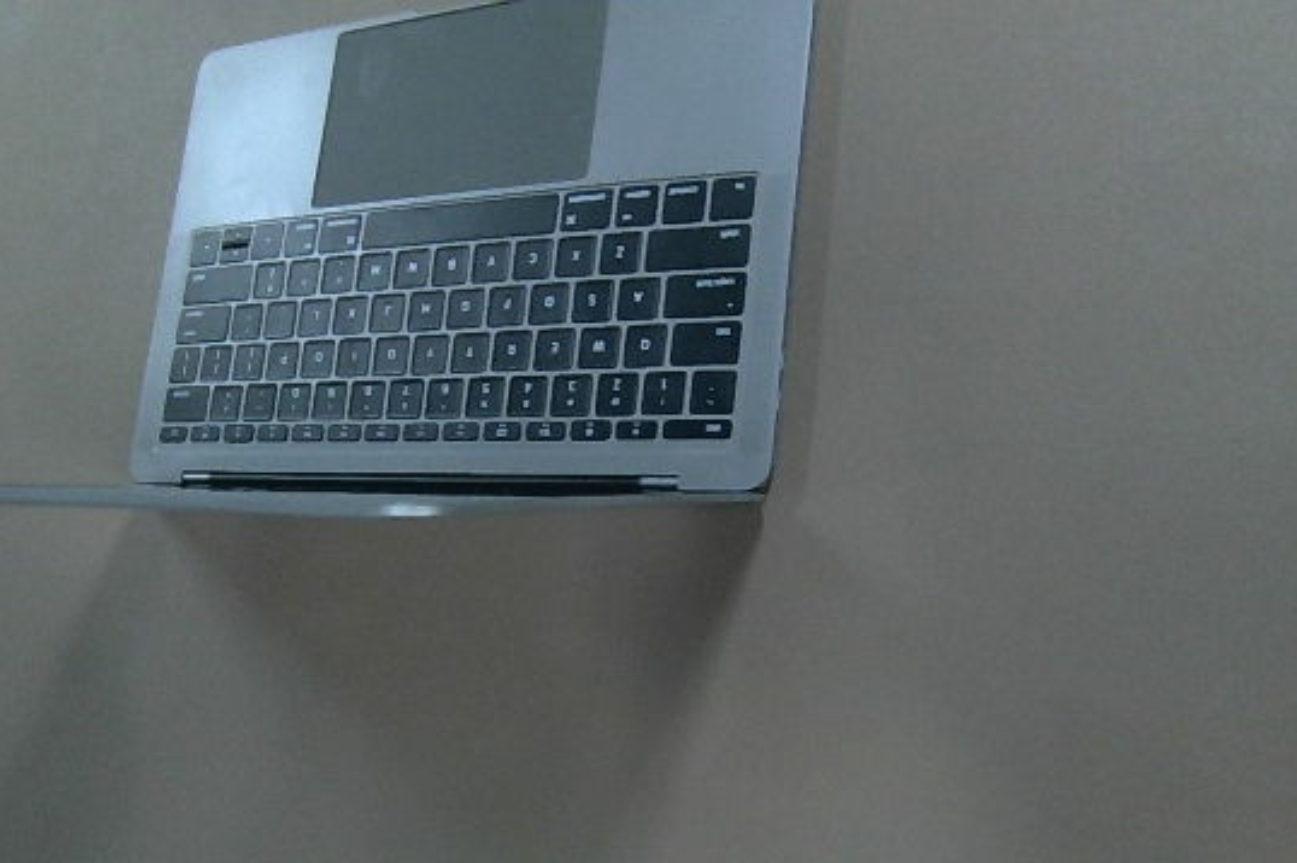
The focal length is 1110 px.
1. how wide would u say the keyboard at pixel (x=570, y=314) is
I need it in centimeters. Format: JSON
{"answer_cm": 10.1}
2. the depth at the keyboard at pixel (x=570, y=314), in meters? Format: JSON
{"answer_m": 0.430}
